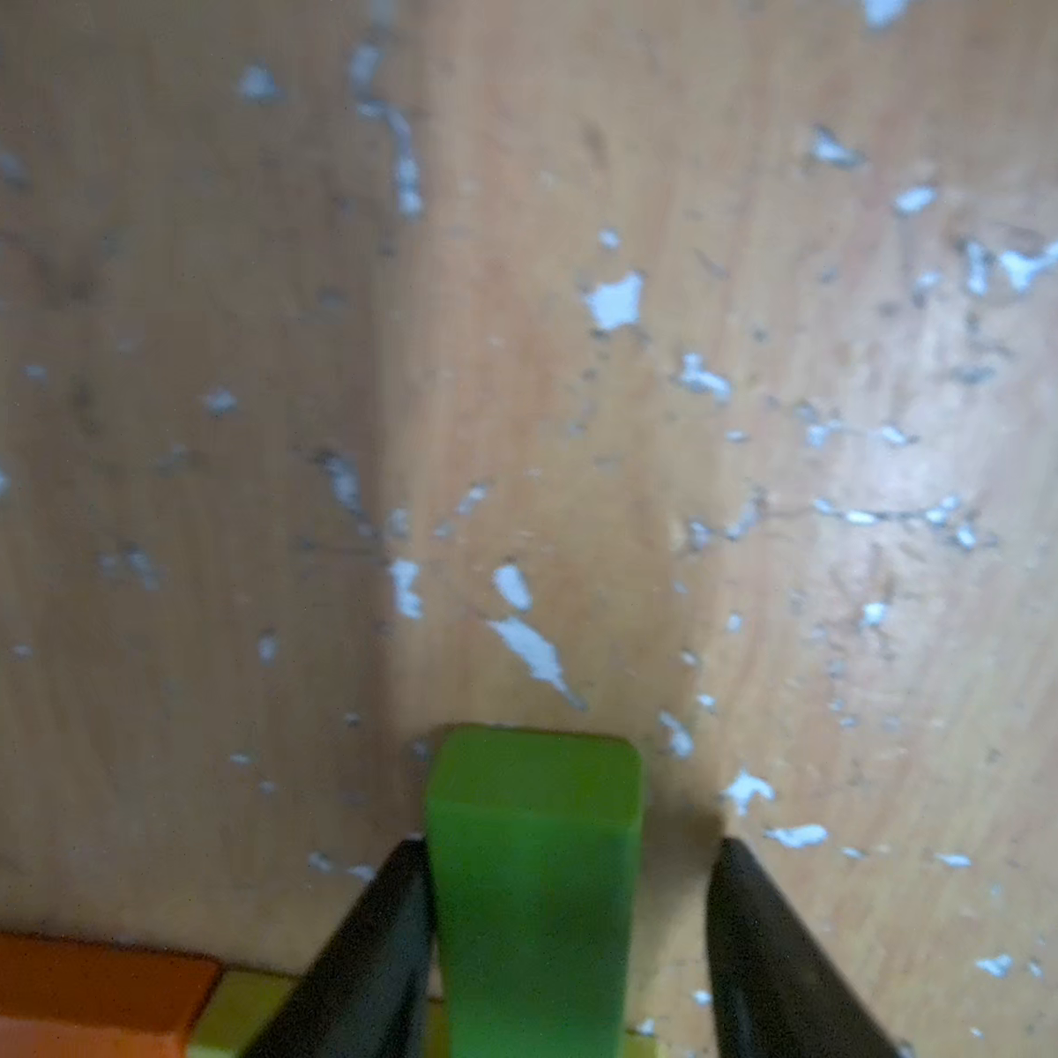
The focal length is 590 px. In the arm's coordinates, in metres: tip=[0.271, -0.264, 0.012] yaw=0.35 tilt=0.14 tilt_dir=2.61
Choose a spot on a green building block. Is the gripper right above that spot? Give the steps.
Green building block: at (534, 881)
Going straight down, the gripper lands at: (561, 871)
Gap right in the picture ≈ -0.003 m
Gap up in the picture ≈ 0.009 m
Picture right, in the arm's axes = (cos(yaw), sin(yaw)) = (cos(0.35), sin(0.35)) = (0.939, 0.343)
Picture up, in the arm's axes = (-sin(yaw), cos(yaw)) = (-0.343, 0.939)
Move = gap right * picture right + gap up * picture up = -0.003 * (0.939, 0.343) + 0.009 * (-0.343, 0.939) = (-0.006, 0.007) m
New position = tip + move = (0.271, -0.264) + (-0.006, 0.007) = (0.265, -0.257) m
Length of the move = sqrt((-0.006)^2 + 0.007^2) = 0.009 m
Lined up (within 0.02 m)? 0.009 < 0.02, so yes
